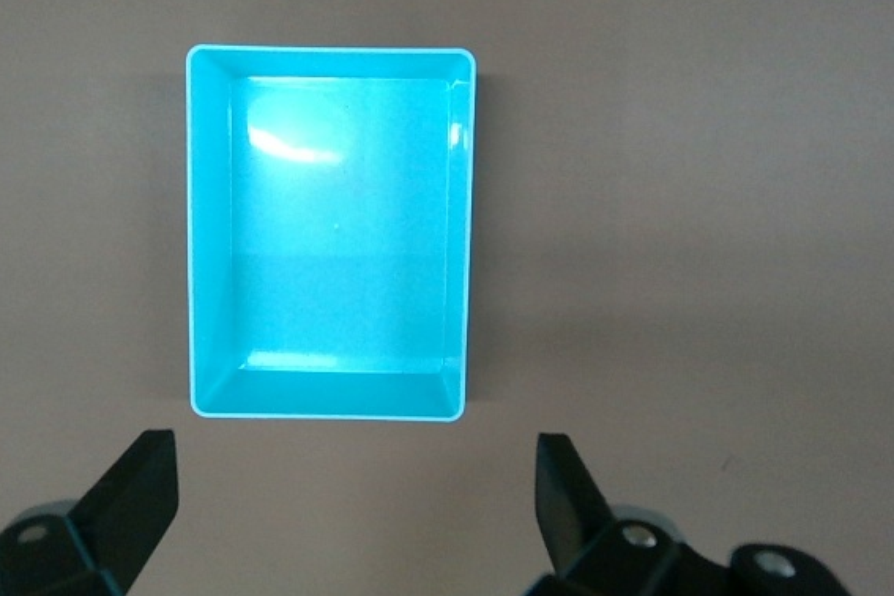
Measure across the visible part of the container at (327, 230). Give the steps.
Real size ≈ 32.3 cm
Opposite edges: (326, 418), (332, 49)
Apparent size = √((332 - 326)² + (418 - 49)²) = 369 px
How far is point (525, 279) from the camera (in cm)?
62.7
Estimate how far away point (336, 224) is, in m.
0.621
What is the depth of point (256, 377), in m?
0.618
